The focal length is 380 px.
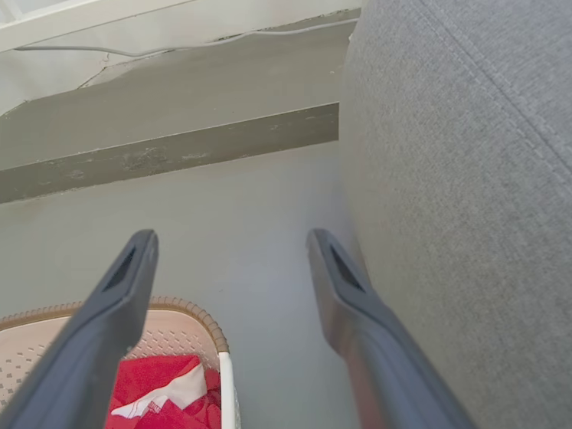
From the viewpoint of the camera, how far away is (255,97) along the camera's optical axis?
0.625 meters

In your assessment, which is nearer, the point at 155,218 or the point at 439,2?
the point at 439,2

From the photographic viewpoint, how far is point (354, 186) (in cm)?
34.8

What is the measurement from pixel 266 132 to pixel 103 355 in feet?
1.853

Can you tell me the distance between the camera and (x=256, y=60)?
706 mm

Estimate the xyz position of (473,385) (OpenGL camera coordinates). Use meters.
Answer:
(0.081, -0.075, -0.179)

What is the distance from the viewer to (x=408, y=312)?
0.245 m

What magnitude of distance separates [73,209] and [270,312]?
0.401 meters

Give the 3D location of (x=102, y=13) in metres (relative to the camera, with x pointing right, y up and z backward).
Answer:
(-0.289, 0.322, -0.550)

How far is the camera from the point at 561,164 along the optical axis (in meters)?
0.156

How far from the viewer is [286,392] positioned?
0.393m

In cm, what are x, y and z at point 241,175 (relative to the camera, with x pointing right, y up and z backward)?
(-7.1, 6.4, -61.1)

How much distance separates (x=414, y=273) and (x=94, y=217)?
0.532 meters

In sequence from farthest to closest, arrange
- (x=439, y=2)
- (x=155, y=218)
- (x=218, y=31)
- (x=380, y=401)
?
(x=218, y=31) > (x=155, y=218) > (x=439, y=2) > (x=380, y=401)

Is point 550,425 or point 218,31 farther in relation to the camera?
point 218,31

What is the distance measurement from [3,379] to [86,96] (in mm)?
577

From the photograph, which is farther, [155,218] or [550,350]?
[155,218]

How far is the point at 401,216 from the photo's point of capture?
0.248 meters

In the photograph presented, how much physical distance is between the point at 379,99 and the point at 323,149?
1.150ft

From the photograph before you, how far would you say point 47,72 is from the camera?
0.767m

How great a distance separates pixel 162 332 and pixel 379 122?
0.261 meters

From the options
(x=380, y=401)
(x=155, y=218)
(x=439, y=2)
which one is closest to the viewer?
(x=380, y=401)

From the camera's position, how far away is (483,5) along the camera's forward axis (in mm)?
216
